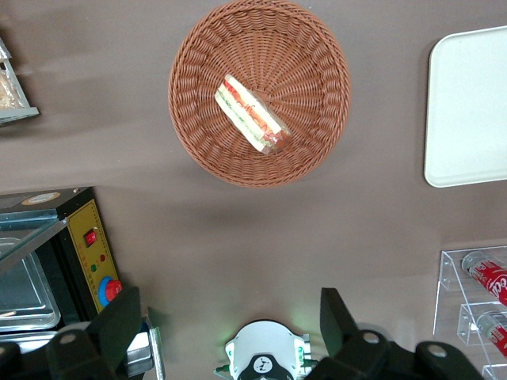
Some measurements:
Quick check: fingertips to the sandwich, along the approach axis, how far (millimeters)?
319 mm
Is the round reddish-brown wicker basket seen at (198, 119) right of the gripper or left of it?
left
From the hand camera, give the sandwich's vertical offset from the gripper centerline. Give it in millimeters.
up 119 mm
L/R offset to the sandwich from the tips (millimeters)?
right 9 mm
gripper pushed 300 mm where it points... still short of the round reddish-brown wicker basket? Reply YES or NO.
YES
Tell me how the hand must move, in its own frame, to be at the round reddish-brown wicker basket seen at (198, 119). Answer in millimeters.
left 87 mm, up 120 mm and forward 405 mm
